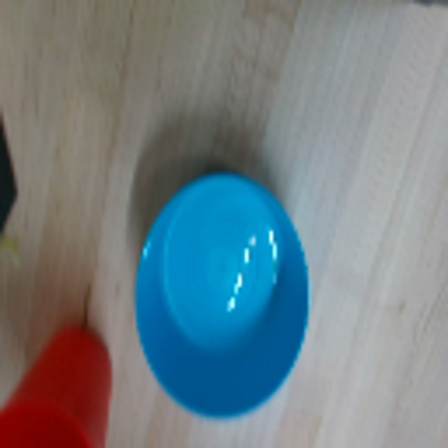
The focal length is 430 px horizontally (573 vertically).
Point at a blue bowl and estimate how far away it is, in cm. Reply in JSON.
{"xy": [222, 306], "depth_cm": 32.9}
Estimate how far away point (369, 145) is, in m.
0.304
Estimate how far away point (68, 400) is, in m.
0.264
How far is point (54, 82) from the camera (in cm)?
29.3
